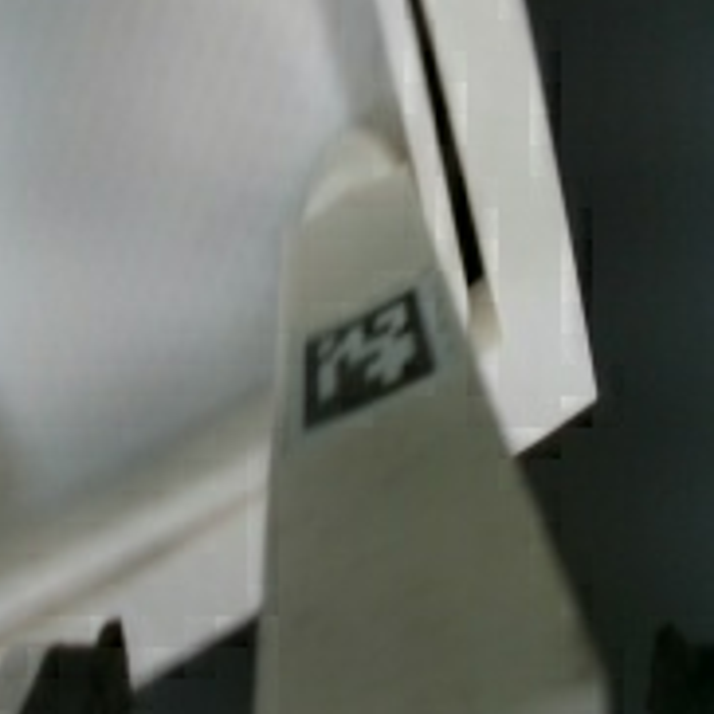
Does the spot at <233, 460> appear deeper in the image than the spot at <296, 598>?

Yes.

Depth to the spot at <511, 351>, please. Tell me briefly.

Somewhere near 16.6 cm.

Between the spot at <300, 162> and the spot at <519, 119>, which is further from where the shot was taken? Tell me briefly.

the spot at <300, 162>

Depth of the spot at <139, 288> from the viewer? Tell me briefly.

Maybe 19.0 cm.

